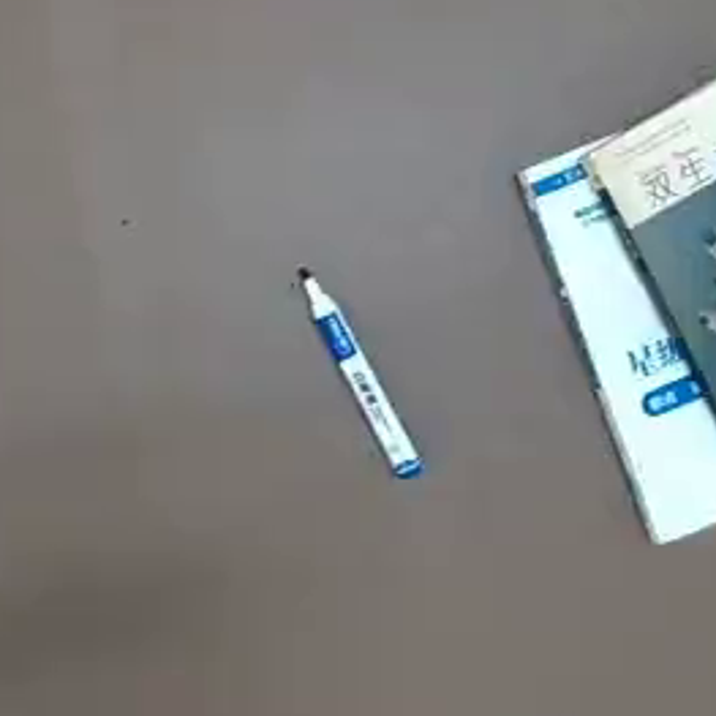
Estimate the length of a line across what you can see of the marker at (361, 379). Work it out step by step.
Actual size: about 13.6 cm
Edges: (305, 271), (412, 476)
Size in pixels = sqrt((412 - 305)^2 + (476 - 271)^2) = 231 px
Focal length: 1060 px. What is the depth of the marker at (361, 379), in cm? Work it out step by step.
Distance = focal length * actual size / size in pixels = 1060 * 13.6 / 231 = 62.4 cm
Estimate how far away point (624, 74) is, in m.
0.619
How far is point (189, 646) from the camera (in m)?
0.630
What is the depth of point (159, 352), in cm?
61.7
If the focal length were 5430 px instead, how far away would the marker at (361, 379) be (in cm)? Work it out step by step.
Distance = focal length * actual size / size in pixels = 5430 * 13.6 / 231 = 319.7 cm
